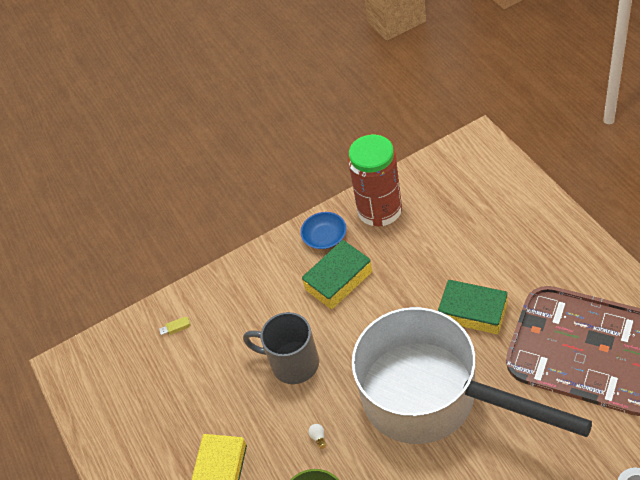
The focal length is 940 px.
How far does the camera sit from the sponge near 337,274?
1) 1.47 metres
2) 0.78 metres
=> 1)
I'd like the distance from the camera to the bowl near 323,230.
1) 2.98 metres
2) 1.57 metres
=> 2)
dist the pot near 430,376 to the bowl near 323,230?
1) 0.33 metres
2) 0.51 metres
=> 1)
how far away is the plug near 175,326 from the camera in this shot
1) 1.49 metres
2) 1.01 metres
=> 1)
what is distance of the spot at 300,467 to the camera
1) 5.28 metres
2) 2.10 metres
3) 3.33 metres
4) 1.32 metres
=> 4)
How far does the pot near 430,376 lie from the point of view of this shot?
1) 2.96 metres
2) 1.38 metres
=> 2)
